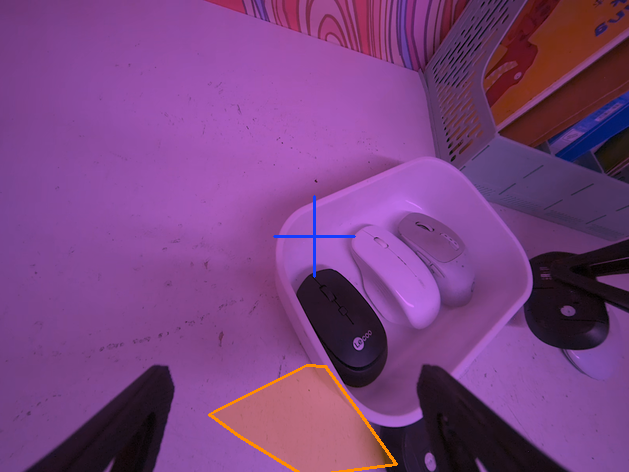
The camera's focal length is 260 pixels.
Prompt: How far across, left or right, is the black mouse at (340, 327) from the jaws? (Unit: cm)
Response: 3.9 cm right

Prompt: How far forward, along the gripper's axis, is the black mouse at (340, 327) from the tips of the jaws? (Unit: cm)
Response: 10.1 cm

